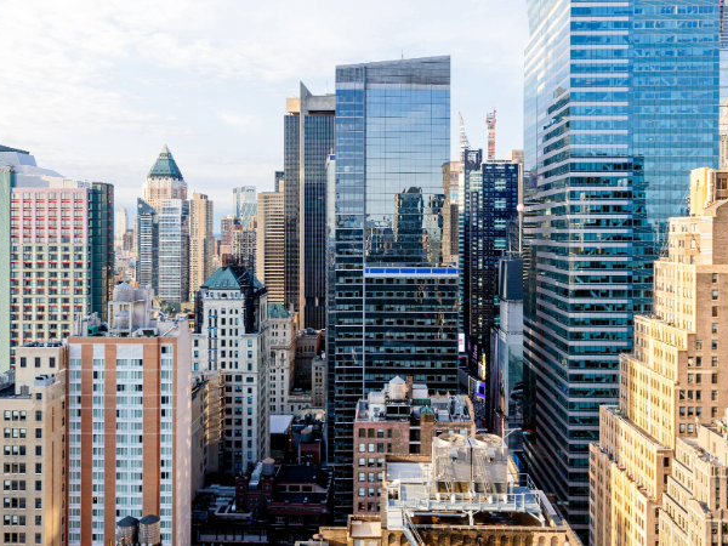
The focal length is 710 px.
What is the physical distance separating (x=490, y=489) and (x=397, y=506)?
29.3ft

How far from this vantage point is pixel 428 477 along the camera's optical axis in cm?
7283

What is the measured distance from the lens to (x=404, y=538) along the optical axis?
63.2 metres

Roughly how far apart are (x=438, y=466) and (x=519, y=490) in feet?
29.3

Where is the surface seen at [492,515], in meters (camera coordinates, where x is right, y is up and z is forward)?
(11.74, -22.28, 65.30)

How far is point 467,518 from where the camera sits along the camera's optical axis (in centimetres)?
6441

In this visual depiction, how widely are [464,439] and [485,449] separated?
4651mm

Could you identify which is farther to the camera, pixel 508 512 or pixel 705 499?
pixel 705 499

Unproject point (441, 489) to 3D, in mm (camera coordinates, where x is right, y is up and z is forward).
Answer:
(7250, -20458, 66960)

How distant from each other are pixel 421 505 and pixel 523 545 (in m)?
9.53

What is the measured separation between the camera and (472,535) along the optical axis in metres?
62.4

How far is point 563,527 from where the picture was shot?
2467 inches

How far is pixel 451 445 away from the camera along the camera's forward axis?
7248cm

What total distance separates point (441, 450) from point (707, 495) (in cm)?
3160

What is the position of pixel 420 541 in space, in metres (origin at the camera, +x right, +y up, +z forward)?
(4.85, -23.19, 61.19)

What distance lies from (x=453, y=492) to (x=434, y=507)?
2.35m

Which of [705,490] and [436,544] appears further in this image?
[705,490]

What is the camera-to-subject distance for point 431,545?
203 feet

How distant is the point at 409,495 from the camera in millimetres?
68315

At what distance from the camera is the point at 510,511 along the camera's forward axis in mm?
65312

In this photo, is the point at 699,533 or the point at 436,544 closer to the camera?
the point at 436,544
